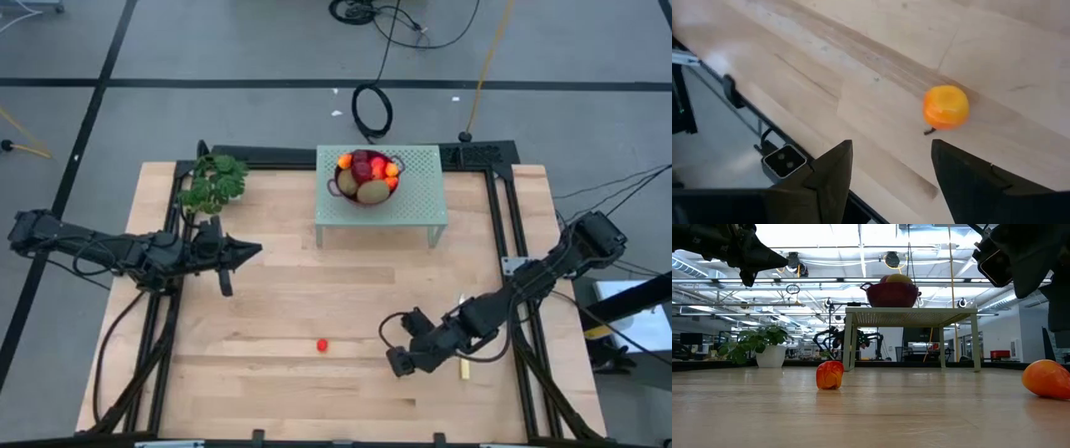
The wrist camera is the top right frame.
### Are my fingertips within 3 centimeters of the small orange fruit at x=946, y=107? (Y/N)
N

